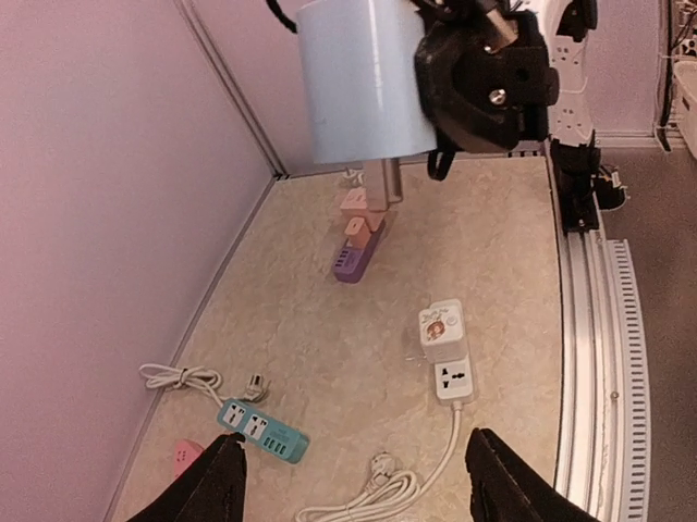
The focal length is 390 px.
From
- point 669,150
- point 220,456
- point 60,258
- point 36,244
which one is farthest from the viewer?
point 669,150

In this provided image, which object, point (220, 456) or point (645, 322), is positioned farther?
point (645, 322)

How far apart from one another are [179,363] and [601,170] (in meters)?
0.943

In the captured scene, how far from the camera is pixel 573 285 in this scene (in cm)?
53.8

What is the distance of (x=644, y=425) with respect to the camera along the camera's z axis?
1.192ft

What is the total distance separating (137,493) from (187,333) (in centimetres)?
36.0

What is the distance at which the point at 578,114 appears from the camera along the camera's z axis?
1.576 ft

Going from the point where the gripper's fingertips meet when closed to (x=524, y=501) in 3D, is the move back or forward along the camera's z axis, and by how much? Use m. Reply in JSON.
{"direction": "back", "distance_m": 0.036}

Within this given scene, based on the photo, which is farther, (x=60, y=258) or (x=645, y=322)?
(x=60, y=258)

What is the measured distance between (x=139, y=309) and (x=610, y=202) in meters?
0.934

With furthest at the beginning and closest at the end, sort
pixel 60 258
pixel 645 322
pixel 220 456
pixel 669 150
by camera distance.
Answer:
pixel 669 150
pixel 60 258
pixel 645 322
pixel 220 456

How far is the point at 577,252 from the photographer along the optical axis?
57.1 centimetres

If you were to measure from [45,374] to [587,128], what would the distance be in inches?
38.29

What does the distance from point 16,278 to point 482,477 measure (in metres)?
0.682

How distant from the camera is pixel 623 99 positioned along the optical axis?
0.643 m

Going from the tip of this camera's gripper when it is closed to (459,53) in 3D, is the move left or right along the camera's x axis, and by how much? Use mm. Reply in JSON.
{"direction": "right", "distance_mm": 33}

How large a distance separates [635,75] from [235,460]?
92.4cm

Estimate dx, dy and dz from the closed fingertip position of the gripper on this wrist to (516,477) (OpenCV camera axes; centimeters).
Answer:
(3.3, -0.6, -2.8)

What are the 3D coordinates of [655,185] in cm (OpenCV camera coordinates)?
(60.3, -15.1, 58.4)

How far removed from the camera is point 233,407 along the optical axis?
22.68 inches

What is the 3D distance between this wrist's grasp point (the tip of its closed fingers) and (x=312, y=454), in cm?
48.4

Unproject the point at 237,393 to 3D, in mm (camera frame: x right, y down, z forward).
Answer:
(-197, 231, 632)

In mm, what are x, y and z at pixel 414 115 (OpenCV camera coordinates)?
(16, -37, 93)

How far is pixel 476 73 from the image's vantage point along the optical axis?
12.9cm

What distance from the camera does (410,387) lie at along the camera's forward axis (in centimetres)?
53.5

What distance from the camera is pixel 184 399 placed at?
0.657 m

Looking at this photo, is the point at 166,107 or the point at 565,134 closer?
the point at 565,134
